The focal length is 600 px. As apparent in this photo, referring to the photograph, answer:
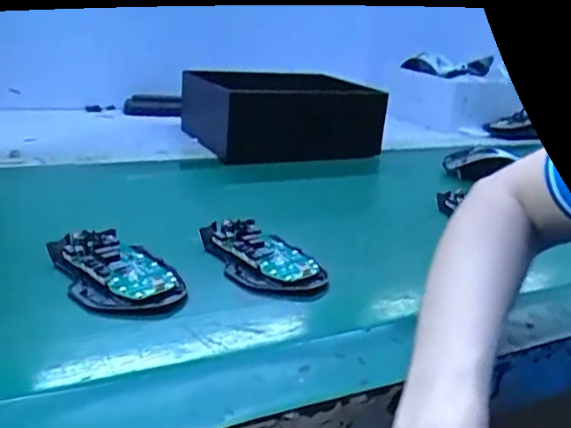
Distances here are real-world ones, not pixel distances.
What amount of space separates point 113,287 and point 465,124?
0.790m

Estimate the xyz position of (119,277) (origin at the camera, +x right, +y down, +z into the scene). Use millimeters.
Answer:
(-113, 43, 408)

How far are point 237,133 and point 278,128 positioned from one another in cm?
5.4

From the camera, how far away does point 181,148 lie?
749 millimetres

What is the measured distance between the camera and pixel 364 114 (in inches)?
30.53

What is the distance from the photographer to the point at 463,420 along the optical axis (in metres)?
0.270

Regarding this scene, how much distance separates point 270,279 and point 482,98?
2.441 feet

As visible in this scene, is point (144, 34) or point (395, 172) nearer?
point (144, 34)

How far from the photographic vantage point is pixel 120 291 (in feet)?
1.297

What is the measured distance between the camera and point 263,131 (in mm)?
729

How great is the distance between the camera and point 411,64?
41.82 inches

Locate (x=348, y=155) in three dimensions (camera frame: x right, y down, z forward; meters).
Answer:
(0.083, -0.077, 0.792)

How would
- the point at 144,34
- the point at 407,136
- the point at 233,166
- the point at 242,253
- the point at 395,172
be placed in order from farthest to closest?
1. the point at 407,136
2. the point at 395,172
3. the point at 233,166
4. the point at 144,34
5. the point at 242,253

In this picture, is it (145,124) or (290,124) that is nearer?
(290,124)

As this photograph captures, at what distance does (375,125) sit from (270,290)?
431 millimetres

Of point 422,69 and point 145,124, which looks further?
point 422,69

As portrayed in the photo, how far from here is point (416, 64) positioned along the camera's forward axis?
1.065m

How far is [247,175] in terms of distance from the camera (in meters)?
0.675

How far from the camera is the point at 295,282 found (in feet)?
1.428

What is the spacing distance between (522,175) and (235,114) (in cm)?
37.3

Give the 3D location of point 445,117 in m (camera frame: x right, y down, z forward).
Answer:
(0.275, -0.166, 1.031)

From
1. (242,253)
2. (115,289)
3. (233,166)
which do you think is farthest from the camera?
(233,166)

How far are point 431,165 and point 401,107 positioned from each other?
0.199 meters
